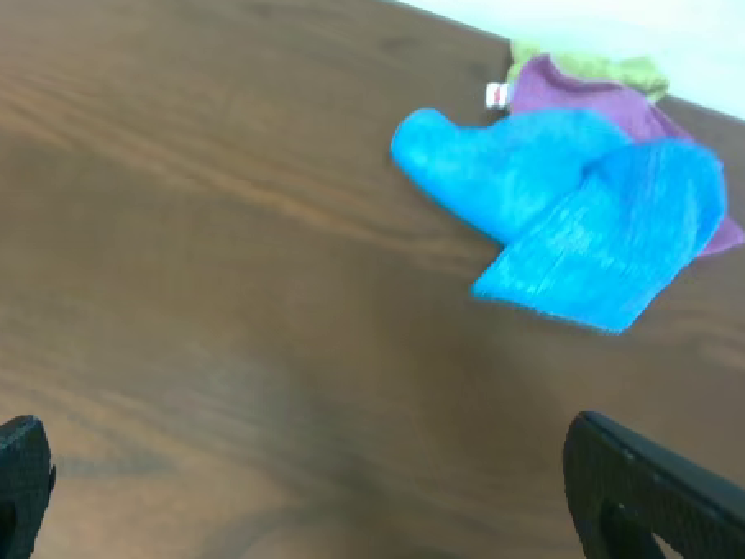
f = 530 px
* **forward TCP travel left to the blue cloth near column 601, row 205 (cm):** 29.3
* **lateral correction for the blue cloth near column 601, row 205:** right
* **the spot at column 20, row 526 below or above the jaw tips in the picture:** below
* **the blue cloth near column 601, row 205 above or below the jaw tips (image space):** above
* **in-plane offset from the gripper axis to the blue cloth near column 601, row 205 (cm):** 21.6 right, then 5.0 down
